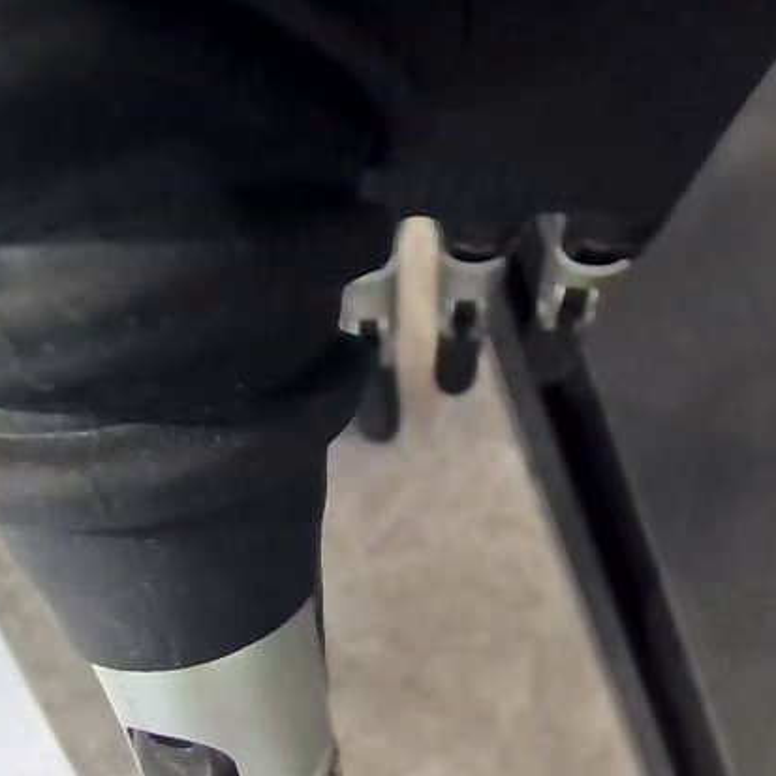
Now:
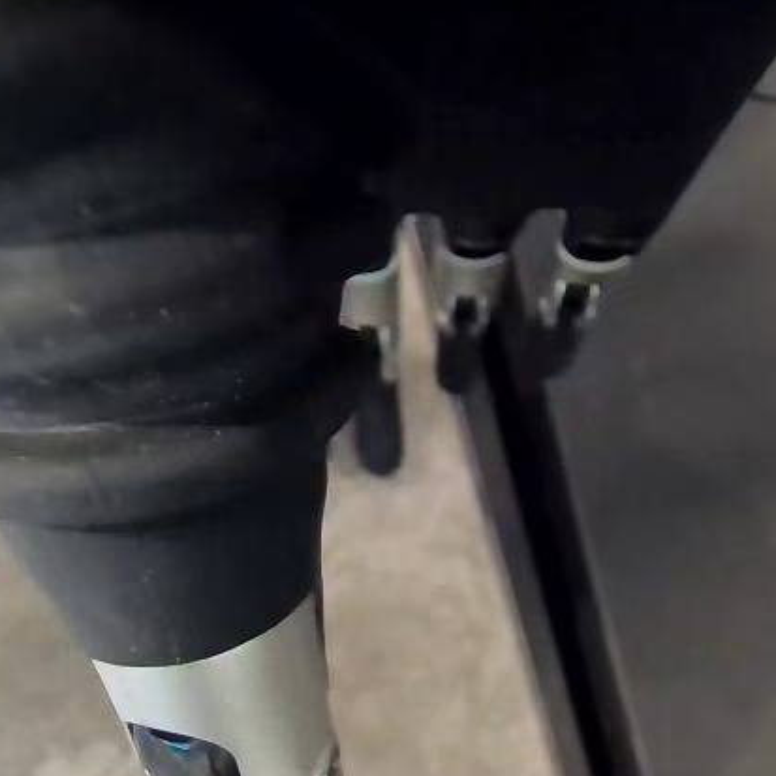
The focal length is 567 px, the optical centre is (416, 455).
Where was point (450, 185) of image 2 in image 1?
on the gripper
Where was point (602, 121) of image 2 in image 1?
on the gripper
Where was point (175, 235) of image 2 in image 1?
on the gripper
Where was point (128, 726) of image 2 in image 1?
on the gripper
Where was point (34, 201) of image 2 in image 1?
on the gripper
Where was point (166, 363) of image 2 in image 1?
on the gripper
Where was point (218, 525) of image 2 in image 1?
on the gripper
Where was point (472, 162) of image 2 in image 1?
on the gripper
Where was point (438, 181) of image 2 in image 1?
on the gripper
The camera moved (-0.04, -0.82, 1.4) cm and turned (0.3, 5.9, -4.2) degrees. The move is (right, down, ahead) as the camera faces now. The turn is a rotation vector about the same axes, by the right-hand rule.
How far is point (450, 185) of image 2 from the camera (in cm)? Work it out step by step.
Same point in image 1: it moves with the camera, so can't triangulate
Depth by eye ≈ 6.9 cm
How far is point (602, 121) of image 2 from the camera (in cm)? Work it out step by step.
Same point in image 1: it moves with the camera, so can't triangulate
Depth by eye ≈ 6.3 cm
